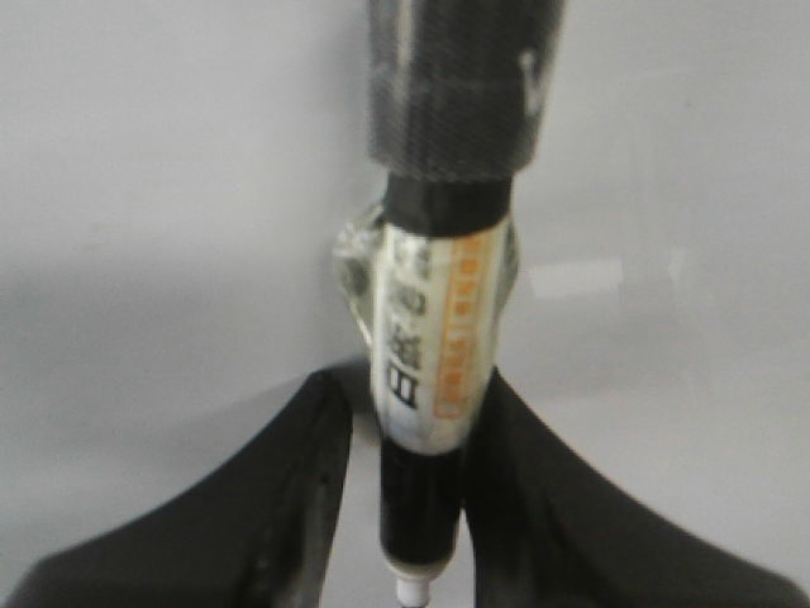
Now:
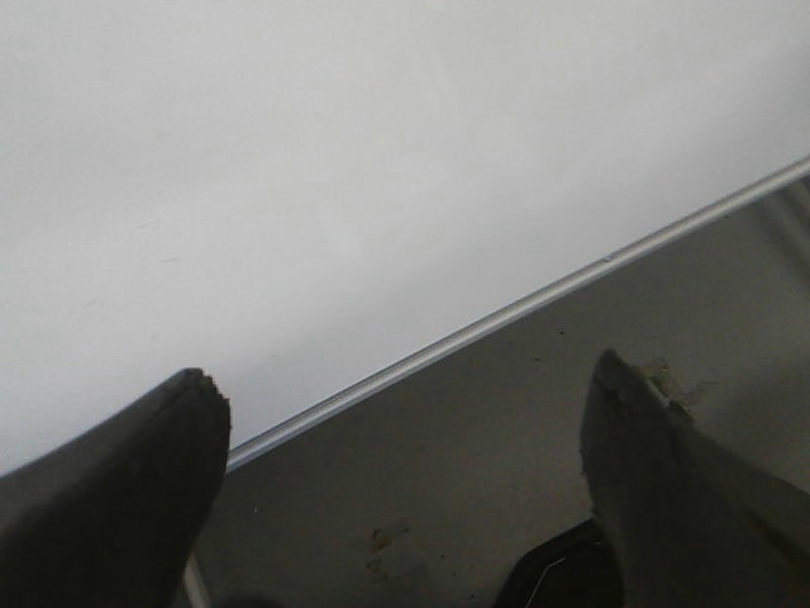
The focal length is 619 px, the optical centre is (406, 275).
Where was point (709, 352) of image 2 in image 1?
out of view
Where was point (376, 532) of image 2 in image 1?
out of view
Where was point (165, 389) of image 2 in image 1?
on the gripper
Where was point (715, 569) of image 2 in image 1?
on the gripper
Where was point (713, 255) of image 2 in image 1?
out of view
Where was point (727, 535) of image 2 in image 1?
on the gripper
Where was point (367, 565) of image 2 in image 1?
out of view
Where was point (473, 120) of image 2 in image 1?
out of view
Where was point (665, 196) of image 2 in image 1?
out of view
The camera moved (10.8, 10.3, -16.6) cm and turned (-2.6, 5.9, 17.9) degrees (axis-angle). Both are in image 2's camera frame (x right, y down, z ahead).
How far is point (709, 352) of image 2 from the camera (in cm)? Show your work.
In image 1: out of view, so can't triangulate
Depth by eye: about 110.2 cm
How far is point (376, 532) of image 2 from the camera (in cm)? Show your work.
In image 1: out of view, so can't triangulate
Depth by eye: about 104.4 cm
